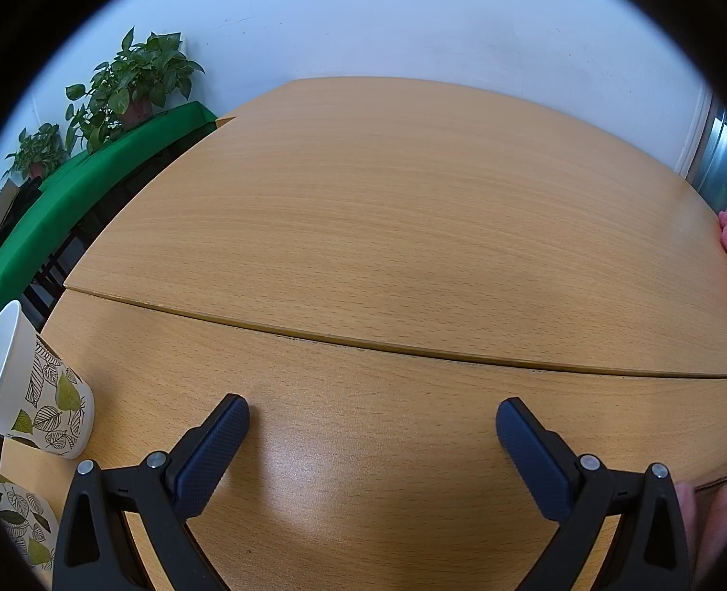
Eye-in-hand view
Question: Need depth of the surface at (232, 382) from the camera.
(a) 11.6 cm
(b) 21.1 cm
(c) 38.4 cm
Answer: (a)

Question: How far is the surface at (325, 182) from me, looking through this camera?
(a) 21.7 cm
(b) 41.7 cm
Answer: (a)

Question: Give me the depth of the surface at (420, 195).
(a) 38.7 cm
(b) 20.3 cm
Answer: (b)

